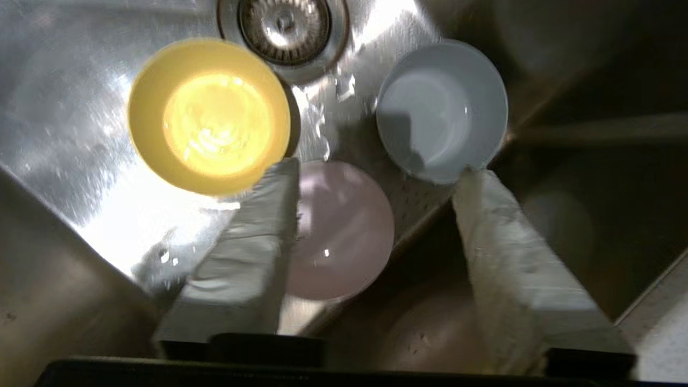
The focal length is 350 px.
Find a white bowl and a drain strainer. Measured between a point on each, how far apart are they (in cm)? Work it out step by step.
White bowl: at (443, 109), depth ≈ 32.5 cm
Drain strainer: at (285, 24), depth ≈ 30.4 cm
Gap in the image plane ≈ 16.1 cm
Depth gap = 32.5 − 30.4 = 2.1 cm
Straight-line distance = √(gap in the image plane² + depth gap²) = √(16.1² + 2.1²) = 16.2 cm
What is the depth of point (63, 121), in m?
0.29
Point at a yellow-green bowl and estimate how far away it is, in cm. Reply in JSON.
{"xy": [208, 108], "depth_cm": 29.4}
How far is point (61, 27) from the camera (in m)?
0.28
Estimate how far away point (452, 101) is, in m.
0.32
